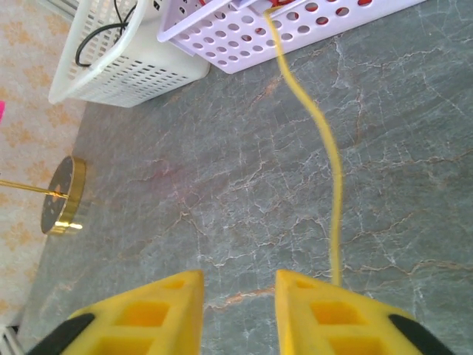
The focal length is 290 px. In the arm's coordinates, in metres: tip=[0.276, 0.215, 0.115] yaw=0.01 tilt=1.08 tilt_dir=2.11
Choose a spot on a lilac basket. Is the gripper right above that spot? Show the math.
Lilac basket: pixel (225, 31)
Spot straight below the gripper: (362, 291)
Error right in the image ≈ -0.051 m
Error up in the image ≈ 0.190 m
Image right, in the arm's axes = (cos(yaw), sin(yaw)) = (cos(0.01), sin(0.01)) = (1.000, 0.010)
Image up, in the arm's axes = (-sin(yaw), cos(yaw)) = (-0.010, 1.000)
Move = error right × image right + error up × image up = -0.051 × (1.000, 0.010) + 0.190 × (-0.010, 1.000) = (-0.053, 0.189) m
Target = tip + move = (0.276, 0.215) + (-0.053, 0.189) = (0.223, 0.404) m
Distance to move = √((-0.053)² + 0.189²) = 0.196 m
Lined up (within 0.02 m)? 0.196 ≥ 0.02, so no
